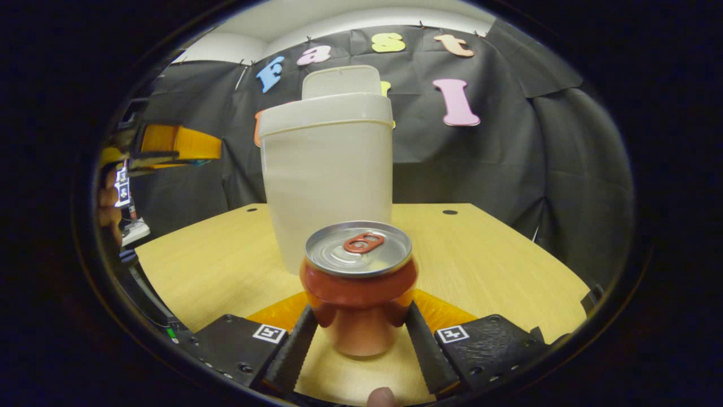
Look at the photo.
the spot at (248, 259) distance from viewpoint: 32 cm
closest to lens, the spot at (392, 263) or the spot at (431, 187): the spot at (392, 263)
distant one of the spot at (356, 76), the spot at (441, 174): the spot at (441, 174)
